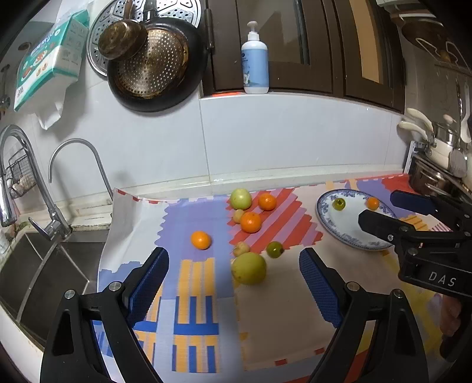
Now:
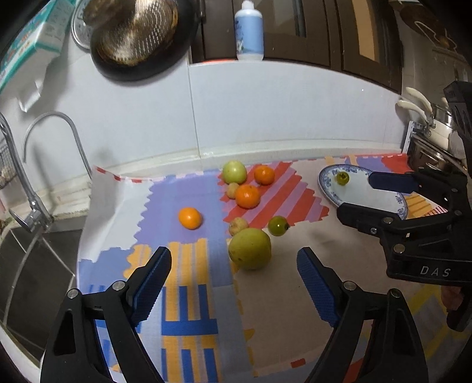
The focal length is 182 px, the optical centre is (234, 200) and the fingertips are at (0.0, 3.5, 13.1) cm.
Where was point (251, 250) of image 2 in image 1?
[248, 270]
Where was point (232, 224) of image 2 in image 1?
[235, 247]
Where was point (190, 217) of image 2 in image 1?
[201, 239]
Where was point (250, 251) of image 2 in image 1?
[247, 271]
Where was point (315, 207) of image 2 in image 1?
[310, 232]
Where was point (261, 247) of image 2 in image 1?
[256, 268]
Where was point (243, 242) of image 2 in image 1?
[242, 264]
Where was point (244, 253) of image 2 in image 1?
[243, 272]
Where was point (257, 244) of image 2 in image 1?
[254, 266]
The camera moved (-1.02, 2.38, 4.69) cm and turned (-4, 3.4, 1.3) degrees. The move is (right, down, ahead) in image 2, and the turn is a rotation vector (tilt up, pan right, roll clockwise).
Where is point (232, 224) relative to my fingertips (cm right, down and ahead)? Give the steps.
In image 1: (235, 247)
Lens distortion: too large to triangulate
Estimated depth ≈ 24.4 cm
Right of the camera = (x - centre x) · depth / focal length = (232 - 234) · 24.4 / 182 = -0.3 cm
Down from the camera = (y - centre y) · depth / focal length = (224 - 200) · 24.4 / 182 = 3.2 cm
Offset = (right, down, depth) - fingertips = (-0.3, 3.2, 24.4) - (0.0, 3.5, 13.1) = (-0.3, -0.3, 11.3) cm
Between the fingers? no
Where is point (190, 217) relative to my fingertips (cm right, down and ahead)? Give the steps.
In image 1: (201, 239)
Lens distortion: too large to triangulate
Estimated depth ≈ 25.6 cm
Right of the camera ≈ -6.3 cm
Down from the camera ≈ 2.5 cm
Offset = (right, down, depth) - fingertips = (-6.3, 2.5, 25.6) - (0.0, 3.5, 13.1) = (-6.3, -1.0, 12.5) cm
Between the fingers? no
